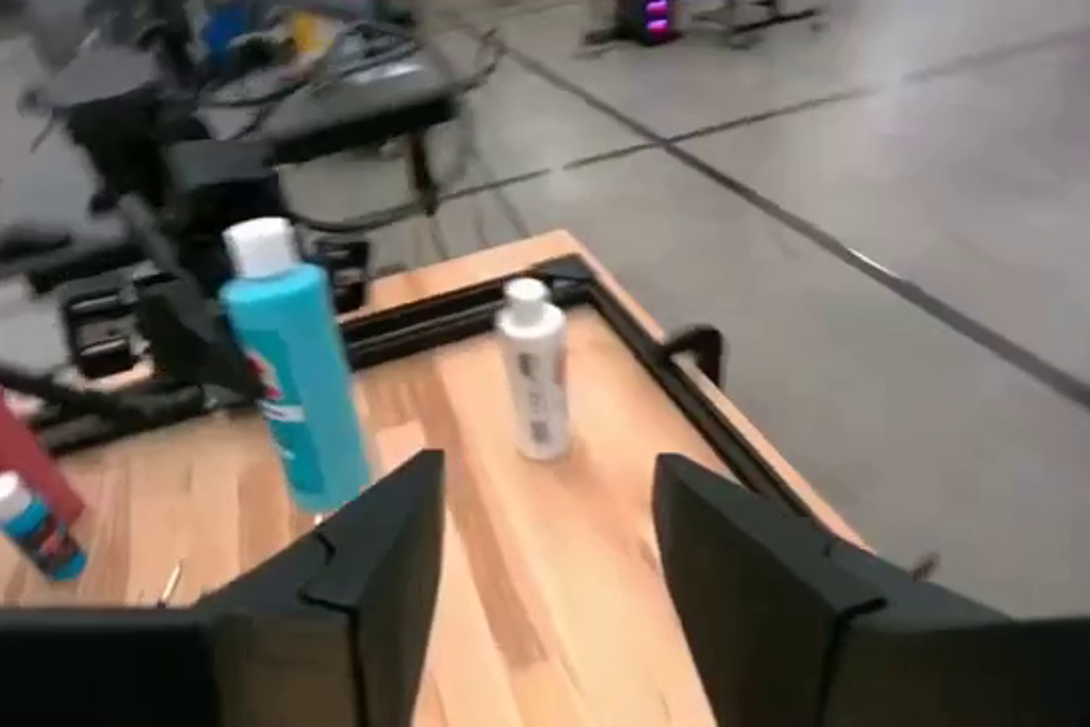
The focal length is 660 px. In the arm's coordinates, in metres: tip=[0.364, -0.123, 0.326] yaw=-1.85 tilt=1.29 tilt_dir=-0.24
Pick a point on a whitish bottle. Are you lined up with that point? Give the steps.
Whitish bottle: at (531, 372)
Where the gripper would land if it went straight down: below the image
Error right in the image ≈ -0.006 m
Error up in the image ≈ 0.330 m
Image right, in the arm's axes = (cos(yaw), sin(yaw)) = (cos(-1.85), sin(-1.85)) = (-0.276, -0.961)
Image up, in the arm's axes = (-sin(yaw), cos(yaw)) = (0.961, -0.276)
Move = error right × image right + error up × image up = -0.006 × (-0.276, -0.961) + 0.330 × (0.961, -0.276) = (0.319, -0.085) m
Target = tip + move = (0.364, -0.123) + (0.319, -0.085) = (0.683, -0.208) m
Length of the move = √(0.319² + (-0.085)²) = 0.330 m
Lined up (within 0.02 m)? 0.330 ≥ 0.02, so no
